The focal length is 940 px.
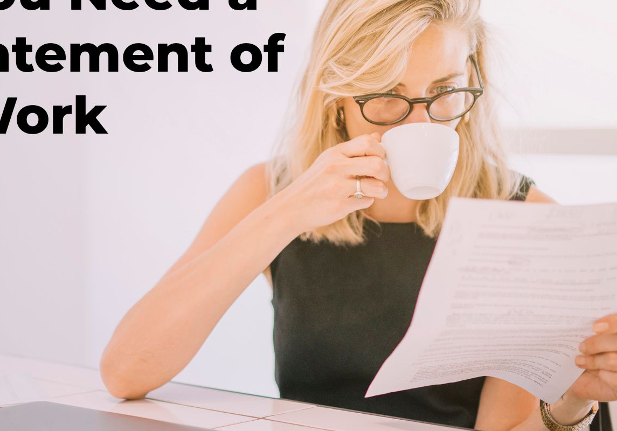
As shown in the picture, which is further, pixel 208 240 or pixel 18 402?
pixel 208 240

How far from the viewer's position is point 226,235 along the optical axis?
1.33 metres

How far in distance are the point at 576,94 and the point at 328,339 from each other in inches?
55.3

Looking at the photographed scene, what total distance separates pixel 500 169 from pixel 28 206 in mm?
2008

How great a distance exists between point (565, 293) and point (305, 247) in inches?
26.7

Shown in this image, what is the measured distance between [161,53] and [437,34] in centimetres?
178

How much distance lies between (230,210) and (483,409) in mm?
508

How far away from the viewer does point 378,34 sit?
1411 mm

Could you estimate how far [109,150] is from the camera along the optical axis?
3163 millimetres

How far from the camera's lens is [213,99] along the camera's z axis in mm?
2975

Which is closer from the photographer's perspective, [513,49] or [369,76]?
[369,76]

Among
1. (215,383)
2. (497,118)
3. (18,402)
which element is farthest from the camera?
(215,383)

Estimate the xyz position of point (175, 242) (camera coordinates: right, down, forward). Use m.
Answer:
(-0.43, 0.09, 3.04)

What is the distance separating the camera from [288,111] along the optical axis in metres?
1.72

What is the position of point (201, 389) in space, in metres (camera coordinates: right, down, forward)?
(-0.14, 0.22, 1.21)

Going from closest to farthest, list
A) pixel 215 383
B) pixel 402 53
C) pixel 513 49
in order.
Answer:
1. pixel 402 53
2. pixel 513 49
3. pixel 215 383

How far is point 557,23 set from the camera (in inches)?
101

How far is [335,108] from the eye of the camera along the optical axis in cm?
156

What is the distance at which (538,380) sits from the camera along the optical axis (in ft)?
3.55

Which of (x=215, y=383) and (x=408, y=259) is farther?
(x=215, y=383)

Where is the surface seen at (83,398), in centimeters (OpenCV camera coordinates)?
(-27, 22, 115)

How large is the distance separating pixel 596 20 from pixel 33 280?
1.97 meters

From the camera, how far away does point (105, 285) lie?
3168 mm
